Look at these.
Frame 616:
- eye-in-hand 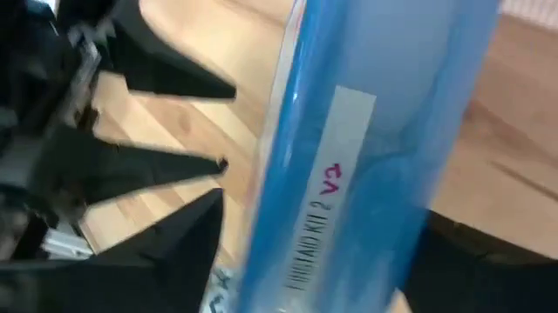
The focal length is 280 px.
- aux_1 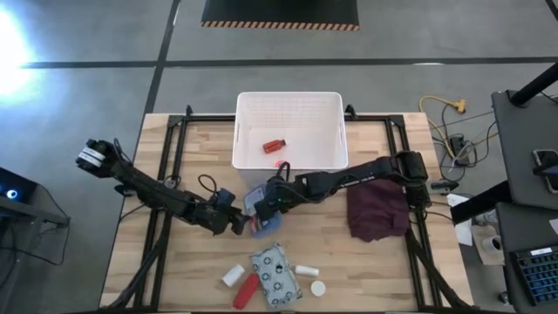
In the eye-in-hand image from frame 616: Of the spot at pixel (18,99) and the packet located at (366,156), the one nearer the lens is the packet located at (366,156).
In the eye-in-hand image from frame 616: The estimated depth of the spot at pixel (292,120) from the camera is 67 mm.
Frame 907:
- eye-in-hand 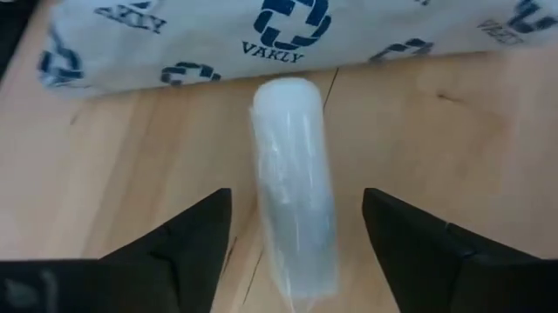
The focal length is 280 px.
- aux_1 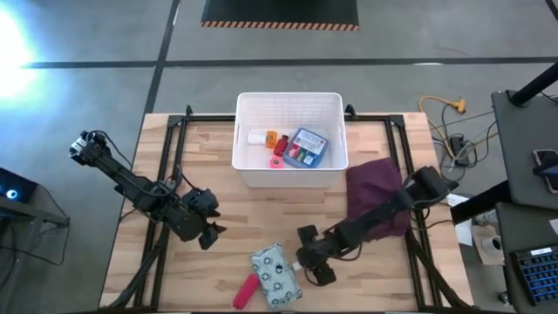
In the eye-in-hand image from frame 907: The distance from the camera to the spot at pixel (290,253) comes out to 110 mm.
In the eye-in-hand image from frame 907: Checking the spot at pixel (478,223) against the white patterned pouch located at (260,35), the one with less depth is the white patterned pouch located at (260,35).
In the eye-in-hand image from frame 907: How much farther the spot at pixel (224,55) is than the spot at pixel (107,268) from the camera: 60 mm.
